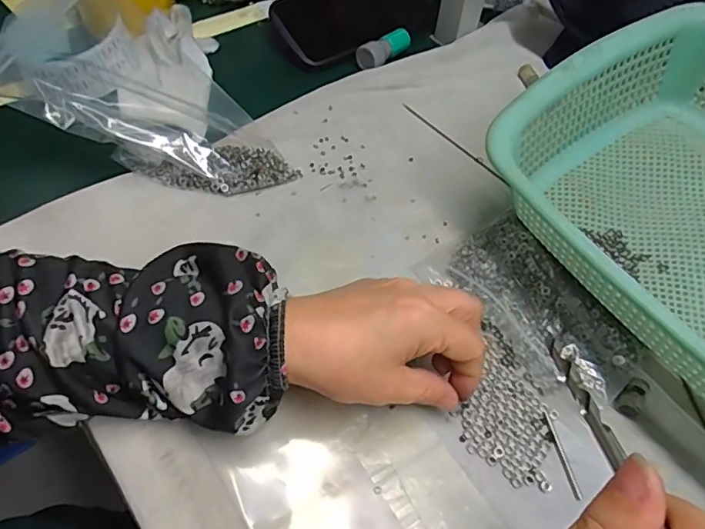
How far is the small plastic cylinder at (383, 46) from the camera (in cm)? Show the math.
Edges: (356, 61), (410, 37)
Real span ≈ 5.8 cm
Span in the image = √((410 − 356)² + (61 − 37)²) = 59 px
Focal length ≈ 510 px
Distance from the camera = focal length × real span / span in the image = 510 × 5.8 / 59 = 50.1 cm
